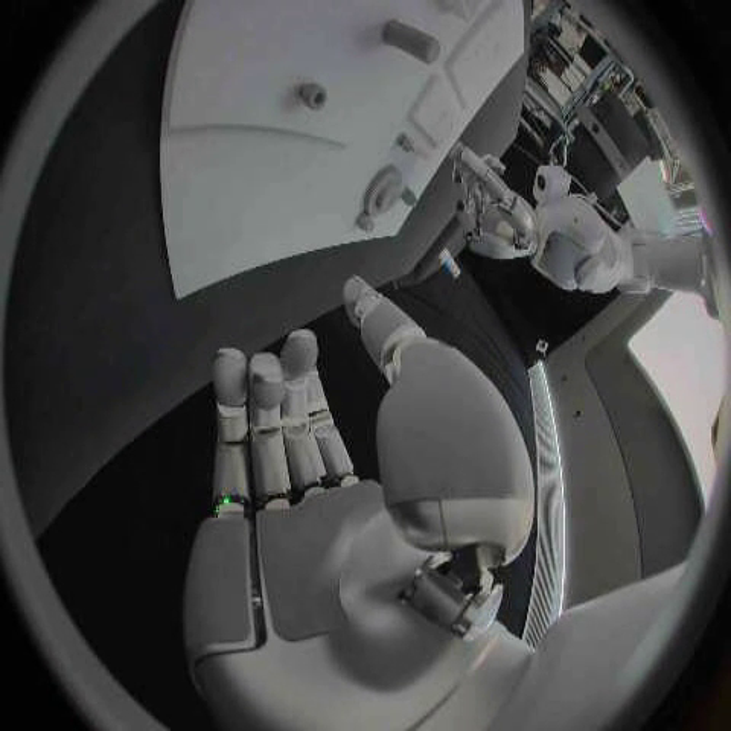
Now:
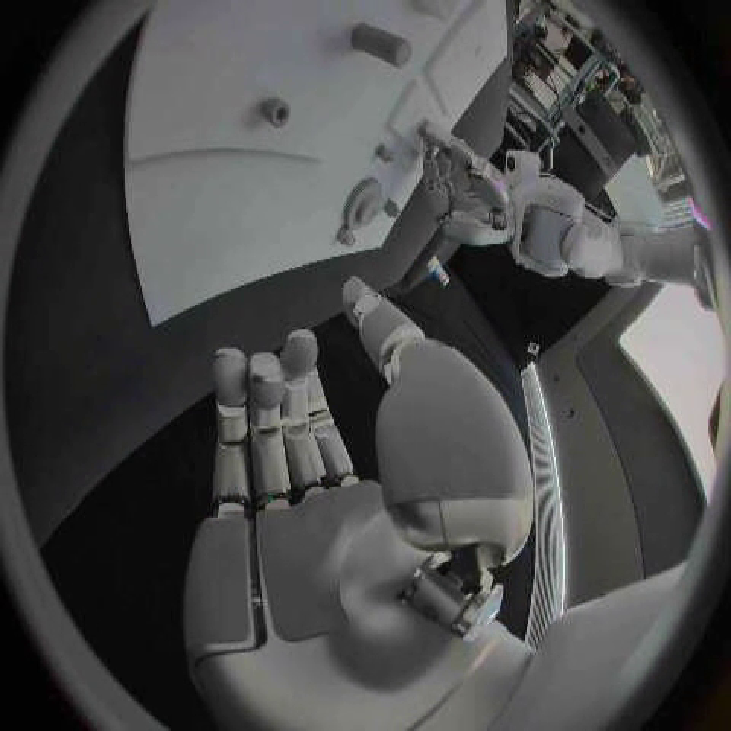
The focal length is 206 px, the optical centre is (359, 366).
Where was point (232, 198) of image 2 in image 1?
[261, 176]
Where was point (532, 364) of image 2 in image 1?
[539, 362]
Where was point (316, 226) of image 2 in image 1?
[337, 209]
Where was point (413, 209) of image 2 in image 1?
[429, 198]
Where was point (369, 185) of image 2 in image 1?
[389, 172]
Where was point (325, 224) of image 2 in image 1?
[346, 208]
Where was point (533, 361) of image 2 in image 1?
[541, 359]
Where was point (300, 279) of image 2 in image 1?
[319, 262]
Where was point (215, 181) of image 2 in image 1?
[247, 158]
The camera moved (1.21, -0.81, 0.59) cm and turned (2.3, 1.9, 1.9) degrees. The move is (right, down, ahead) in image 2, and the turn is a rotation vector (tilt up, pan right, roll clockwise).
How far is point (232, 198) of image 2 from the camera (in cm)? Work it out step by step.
In image 1: (261, 176)
Lens distortion: too large to triangulate
Depth ≈ 11.2 cm
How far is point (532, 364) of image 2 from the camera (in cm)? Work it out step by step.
In image 1: (539, 362)
Lens distortion: too large to triangulate
Depth ≈ 238.3 cm
